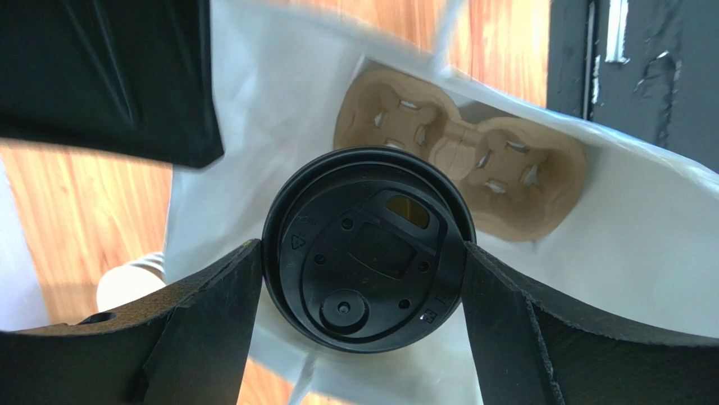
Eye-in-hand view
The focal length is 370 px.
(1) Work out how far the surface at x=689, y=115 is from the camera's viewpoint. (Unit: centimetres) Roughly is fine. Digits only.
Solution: 31
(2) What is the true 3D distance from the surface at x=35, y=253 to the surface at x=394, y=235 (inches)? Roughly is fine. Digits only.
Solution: 25
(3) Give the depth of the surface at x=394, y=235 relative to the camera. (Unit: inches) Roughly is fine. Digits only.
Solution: 5
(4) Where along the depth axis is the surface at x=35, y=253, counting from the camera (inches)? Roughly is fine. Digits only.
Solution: 21
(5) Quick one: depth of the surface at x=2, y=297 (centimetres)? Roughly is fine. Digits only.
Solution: 51
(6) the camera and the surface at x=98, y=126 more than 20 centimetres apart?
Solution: No.
